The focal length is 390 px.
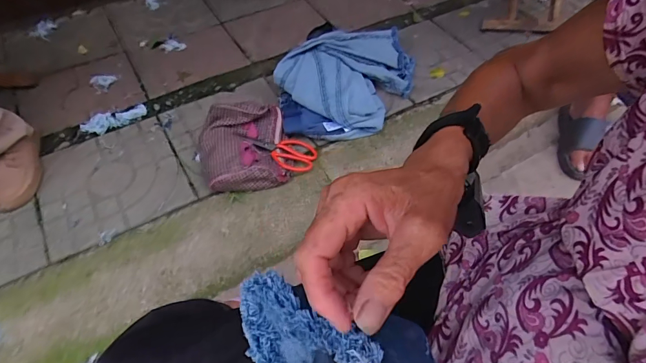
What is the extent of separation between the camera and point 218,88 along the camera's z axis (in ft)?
3.461

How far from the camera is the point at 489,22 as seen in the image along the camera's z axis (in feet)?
4.121

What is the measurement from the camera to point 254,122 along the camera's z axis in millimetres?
928

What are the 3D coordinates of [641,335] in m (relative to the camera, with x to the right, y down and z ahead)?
(0.188, 0.091, 0.233)

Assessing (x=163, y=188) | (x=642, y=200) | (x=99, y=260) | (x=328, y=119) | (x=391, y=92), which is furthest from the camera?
(x=391, y=92)

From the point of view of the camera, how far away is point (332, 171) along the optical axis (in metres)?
0.922

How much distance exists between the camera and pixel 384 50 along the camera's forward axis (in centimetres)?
109.6

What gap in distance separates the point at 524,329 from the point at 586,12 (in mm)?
264

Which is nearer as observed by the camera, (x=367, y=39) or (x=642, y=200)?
(x=642, y=200)

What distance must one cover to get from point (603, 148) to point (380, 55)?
2.832 feet

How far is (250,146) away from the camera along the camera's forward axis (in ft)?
2.843

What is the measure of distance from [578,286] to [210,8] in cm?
128.3

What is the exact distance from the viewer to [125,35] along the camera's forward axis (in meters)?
1.212

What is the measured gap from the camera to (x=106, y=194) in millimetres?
854

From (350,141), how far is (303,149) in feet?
0.379

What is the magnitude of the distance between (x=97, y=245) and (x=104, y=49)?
69.7cm

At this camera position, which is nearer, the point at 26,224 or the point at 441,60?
the point at 26,224

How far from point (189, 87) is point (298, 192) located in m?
0.443

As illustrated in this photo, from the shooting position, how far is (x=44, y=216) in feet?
2.687

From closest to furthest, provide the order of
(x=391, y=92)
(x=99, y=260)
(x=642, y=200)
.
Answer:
(x=642, y=200), (x=99, y=260), (x=391, y=92)

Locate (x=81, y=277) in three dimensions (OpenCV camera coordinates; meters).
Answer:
(-0.464, 0.184, 0.758)

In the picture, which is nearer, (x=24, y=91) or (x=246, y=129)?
(x=246, y=129)

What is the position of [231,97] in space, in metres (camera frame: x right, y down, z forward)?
(-0.240, -0.222, 1.037)
